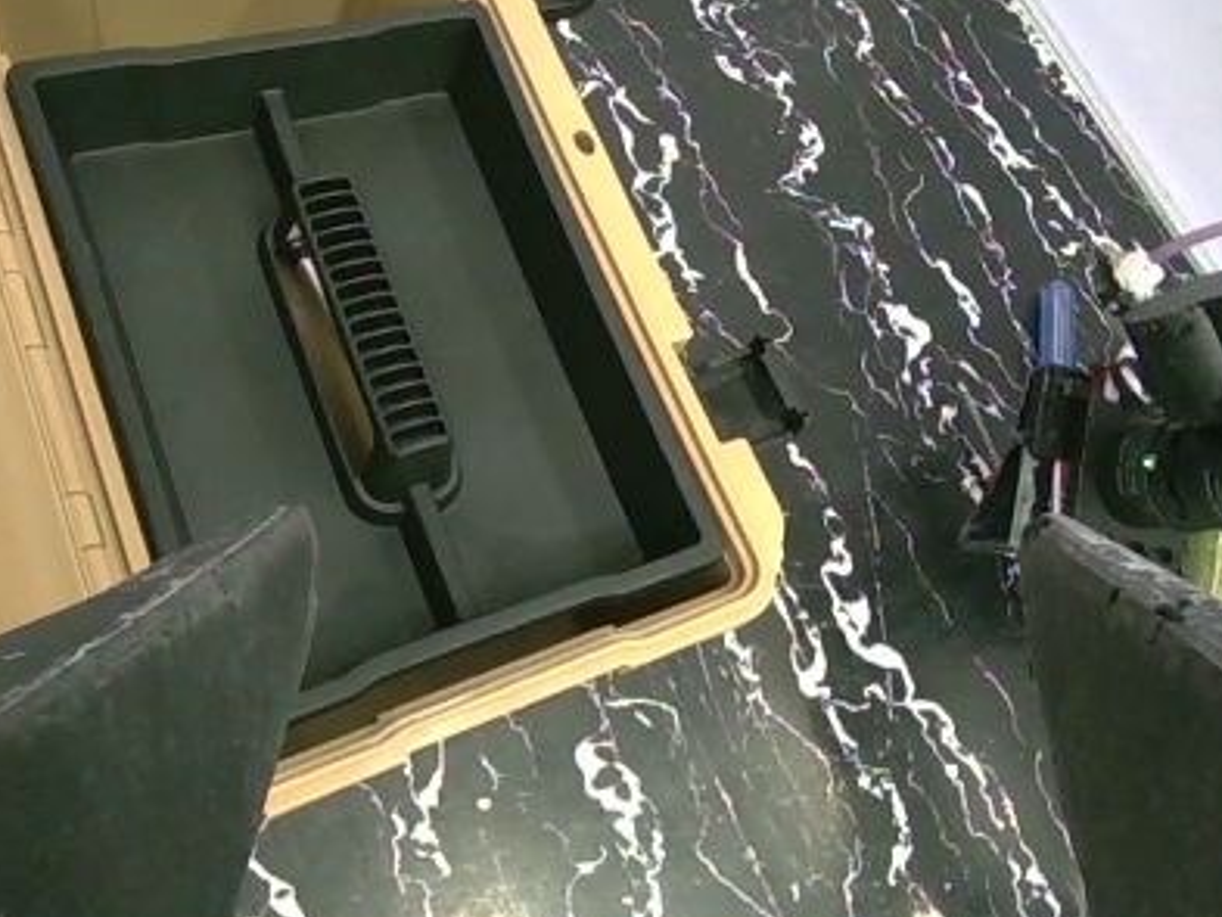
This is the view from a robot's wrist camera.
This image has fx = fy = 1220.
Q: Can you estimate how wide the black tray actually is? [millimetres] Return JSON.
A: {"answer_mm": 198}
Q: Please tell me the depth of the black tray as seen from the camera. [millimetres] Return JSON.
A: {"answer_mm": 483}
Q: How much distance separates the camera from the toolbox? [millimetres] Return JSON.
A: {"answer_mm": 519}
